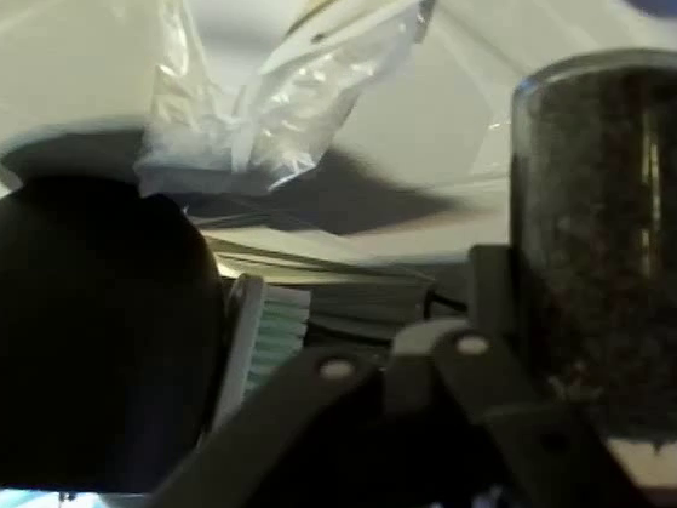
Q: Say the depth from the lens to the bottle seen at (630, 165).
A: Roughly 13.9 cm.
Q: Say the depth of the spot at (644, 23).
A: Roughly 18.8 cm.
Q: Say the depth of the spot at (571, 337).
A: Roughly 13.9 cm.
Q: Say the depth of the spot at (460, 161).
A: Roughly 28.2 cm.
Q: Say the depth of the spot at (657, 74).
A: Roughly 14.1 cm.
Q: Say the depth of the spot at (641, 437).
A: Roughly 13.2 cm.
